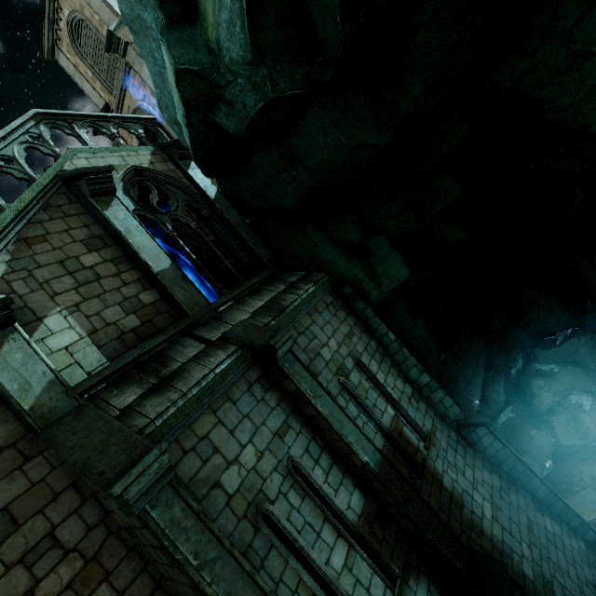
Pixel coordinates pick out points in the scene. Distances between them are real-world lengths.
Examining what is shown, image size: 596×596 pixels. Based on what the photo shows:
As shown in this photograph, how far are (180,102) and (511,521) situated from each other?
42.4 feet

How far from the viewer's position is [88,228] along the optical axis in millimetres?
6805

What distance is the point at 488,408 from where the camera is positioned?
596 inches

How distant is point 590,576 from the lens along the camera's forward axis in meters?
8.33

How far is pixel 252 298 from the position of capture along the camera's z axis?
777 centimetres

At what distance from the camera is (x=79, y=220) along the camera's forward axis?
678 cm

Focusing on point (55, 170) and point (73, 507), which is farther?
point (55, 170)

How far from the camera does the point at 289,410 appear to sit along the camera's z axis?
20.3 feet

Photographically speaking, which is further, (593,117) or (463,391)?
(463,391)

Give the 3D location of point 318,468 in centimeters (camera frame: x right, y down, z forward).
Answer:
(41, 338, 589)

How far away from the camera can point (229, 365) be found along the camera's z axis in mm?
5699

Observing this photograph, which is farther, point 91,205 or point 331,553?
point 91,205

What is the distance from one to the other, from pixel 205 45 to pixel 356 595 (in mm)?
9476

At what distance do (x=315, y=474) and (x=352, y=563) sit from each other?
5.02ft

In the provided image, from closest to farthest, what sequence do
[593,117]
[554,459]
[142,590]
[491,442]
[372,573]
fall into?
[142,590]
[372,573]
[593,117]
[491,442]
[554,459]

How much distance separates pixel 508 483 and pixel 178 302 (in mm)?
10818

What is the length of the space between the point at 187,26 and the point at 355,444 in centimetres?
805

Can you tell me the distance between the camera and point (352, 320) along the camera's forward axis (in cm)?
911

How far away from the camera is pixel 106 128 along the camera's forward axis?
8609 mm

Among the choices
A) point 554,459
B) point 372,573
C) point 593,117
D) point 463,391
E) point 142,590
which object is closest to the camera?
point 142,590

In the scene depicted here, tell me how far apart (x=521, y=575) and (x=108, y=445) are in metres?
9.81

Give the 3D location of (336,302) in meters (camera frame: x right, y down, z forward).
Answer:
(1.19, 0.13, 9.14)

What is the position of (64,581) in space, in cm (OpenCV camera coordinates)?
(-313, 380, 399)
